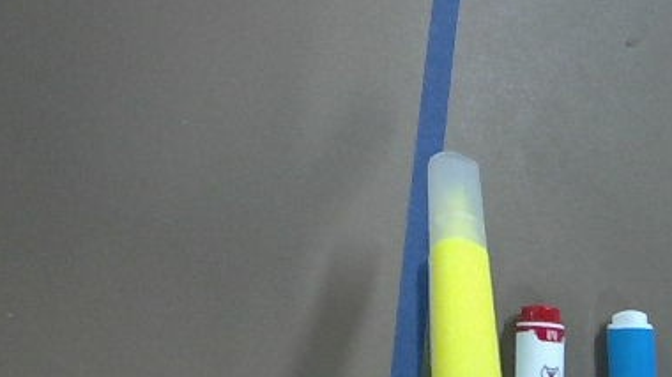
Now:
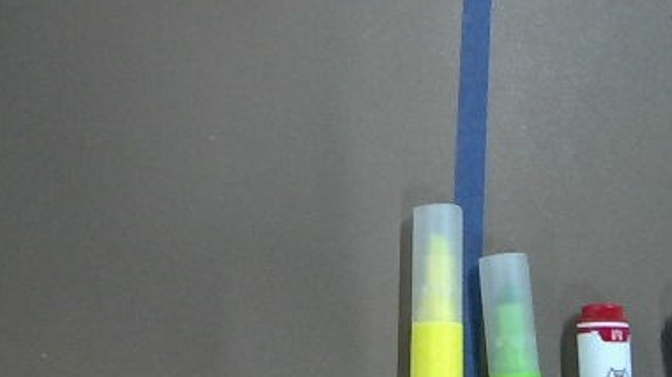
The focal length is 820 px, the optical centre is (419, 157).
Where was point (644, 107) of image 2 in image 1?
[594, 124]
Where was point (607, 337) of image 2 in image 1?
[543, 336]
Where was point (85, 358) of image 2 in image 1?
[45, 323]
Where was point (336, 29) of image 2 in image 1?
[309, 29]
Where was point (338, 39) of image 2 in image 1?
[310, 39]
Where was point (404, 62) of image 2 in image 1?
[371, 65]
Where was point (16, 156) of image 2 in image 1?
out of view
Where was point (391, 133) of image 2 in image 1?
[354, 131]
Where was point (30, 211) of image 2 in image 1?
[2, 179]
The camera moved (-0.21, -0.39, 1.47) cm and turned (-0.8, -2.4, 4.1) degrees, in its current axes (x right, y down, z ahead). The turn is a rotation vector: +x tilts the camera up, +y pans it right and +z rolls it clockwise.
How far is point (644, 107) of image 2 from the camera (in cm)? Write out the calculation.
In image 1: (594, 124)
Lens distortion: small
Corrected for the turn = (594, 124) rotated by (0.8, 2.4, -4.1) degrees = (627, 98)
Parallax in x = 627 − 644 = -17 px
Pixels from centre = 627 − 419 = 208 px
Depth = (focal length × move right − pixels from centre × move ahead) / parallax = (820 × (-0.21) − 208 × 1.47) / (-17) = (-172.2 − 305.76) / (-17) = -477.96 / (-17) = 28.1 cm
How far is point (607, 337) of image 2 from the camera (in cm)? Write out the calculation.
In image 1: (543, 336)
Lens distortion: small
Corrected for the turn = (543, 336) rotated by (0.8, 2.4, -4.1) degrees = (590, 315)
Parallax in y = 315 − 337 = -22 px
Pixels from centre = 315 − 157 = 158 px
Depth = (focal length × move down − pixels from centre × move ahead) / parallax = (820 × (-0.39) − 158 × 1.47) / (-22) = (-319.8 − 232.26) / (-22) = -552.06 / (-22) = 25.1 cm
